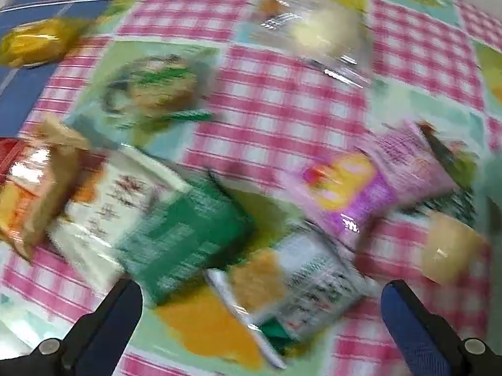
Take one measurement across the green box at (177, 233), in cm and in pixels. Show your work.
Actual size ≈ 4.6 cm
Edge pixels: (153, 208), (209, 267)
Apparent size = √((209 − 153)² + (267 − 208)²) = 81 px
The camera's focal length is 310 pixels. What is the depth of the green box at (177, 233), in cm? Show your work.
Distance from the camera = focal length × actual size ÷ apparent size = 310 × 4.6 ÷ 81 = 17.6 cm
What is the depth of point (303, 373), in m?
0.159
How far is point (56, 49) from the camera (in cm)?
23.1
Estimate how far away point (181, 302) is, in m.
0.173
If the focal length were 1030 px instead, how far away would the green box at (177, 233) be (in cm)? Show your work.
Distance from the camera = focal length × actual size ÷ apparent size = 1030 × 4.6 ÷ 81 = 58.5 cm
